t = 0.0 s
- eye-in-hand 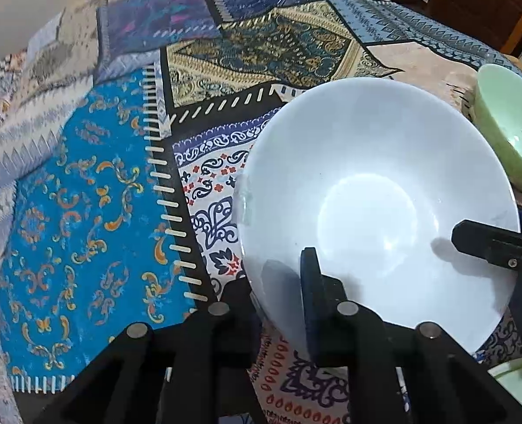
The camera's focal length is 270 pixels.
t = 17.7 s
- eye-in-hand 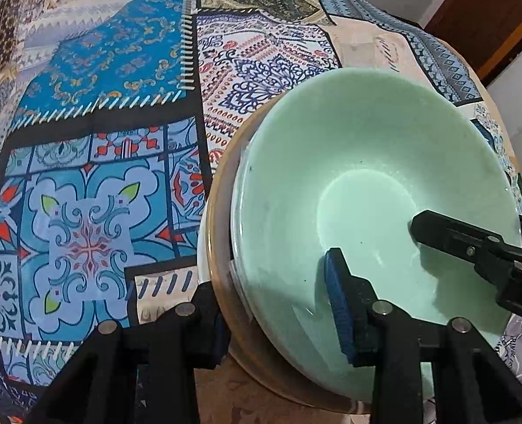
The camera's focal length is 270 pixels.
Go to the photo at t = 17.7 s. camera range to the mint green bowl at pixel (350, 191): 14 cm
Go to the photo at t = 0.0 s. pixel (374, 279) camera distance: 14 cm
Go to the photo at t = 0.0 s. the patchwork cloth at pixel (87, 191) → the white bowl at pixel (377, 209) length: 20 cm
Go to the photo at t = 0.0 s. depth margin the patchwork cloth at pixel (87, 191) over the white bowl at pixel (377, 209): 2 cm
